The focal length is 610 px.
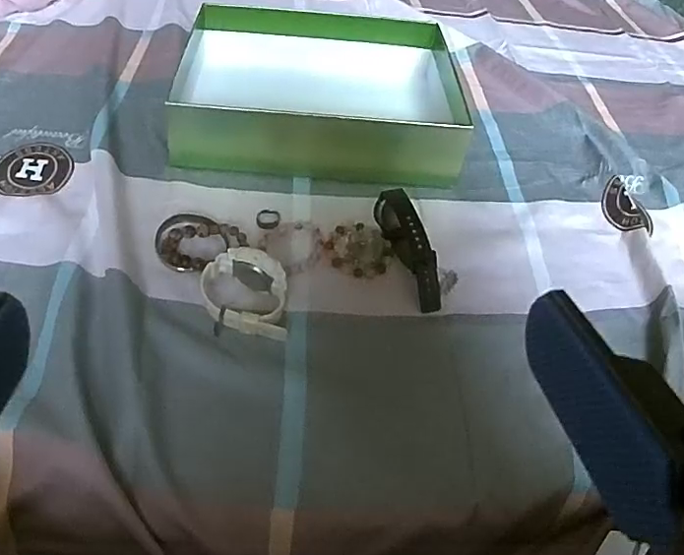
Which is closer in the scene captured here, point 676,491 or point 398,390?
point 676,491

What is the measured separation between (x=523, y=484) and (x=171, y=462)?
233mm

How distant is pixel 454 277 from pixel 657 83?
1.728 feet

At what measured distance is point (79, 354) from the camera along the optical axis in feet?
1.28

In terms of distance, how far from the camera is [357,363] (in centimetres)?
43.5

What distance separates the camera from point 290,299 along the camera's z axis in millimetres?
465

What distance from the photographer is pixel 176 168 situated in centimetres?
53.9

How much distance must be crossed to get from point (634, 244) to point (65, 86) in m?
0.62

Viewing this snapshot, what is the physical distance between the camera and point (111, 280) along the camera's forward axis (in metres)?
0.43

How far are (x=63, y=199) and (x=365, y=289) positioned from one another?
0.27 meters

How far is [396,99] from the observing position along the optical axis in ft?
2.15

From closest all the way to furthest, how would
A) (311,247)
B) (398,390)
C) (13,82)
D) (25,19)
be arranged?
(398,390), (311,247), (13,82), (25,19)

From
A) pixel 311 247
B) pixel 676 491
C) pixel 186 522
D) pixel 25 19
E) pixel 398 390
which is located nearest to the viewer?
pixel 676 491

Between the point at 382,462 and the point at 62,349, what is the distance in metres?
0.23

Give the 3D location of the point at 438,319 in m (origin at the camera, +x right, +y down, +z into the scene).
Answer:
(0.075, 0.034, 0.469)

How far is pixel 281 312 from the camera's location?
17.72 inches

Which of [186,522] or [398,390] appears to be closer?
[186,522]

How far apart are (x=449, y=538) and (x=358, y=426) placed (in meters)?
0.10

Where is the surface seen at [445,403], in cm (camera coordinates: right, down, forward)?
(7.4, 9.2, 42.3)

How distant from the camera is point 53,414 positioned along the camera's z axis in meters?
0.36

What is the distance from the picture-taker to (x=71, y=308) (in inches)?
16.28

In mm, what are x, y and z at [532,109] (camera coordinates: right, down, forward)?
(229, -187, 671)
